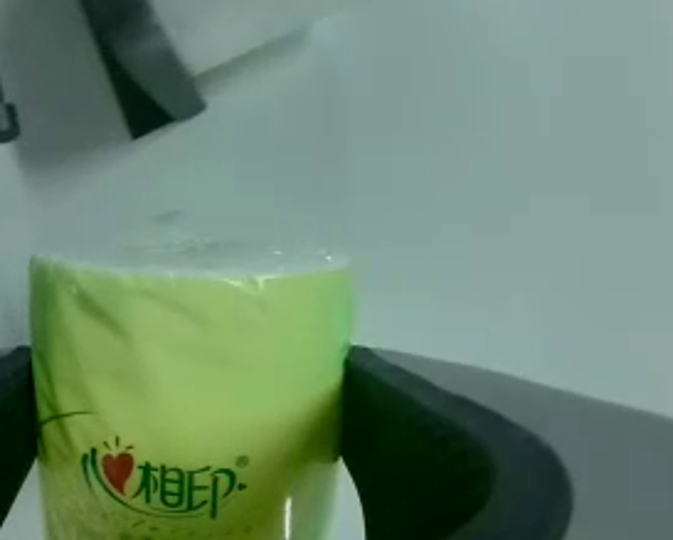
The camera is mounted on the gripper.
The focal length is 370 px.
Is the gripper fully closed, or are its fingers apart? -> fingers apart
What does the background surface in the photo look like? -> a plain, pale grey-white surface
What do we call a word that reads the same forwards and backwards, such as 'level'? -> A word that reads the same in both directions is called a palindrome.
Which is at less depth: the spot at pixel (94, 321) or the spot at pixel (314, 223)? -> spot at pixel (94, 321)
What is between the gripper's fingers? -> a wrapped roll in yellow-green plastic packaging
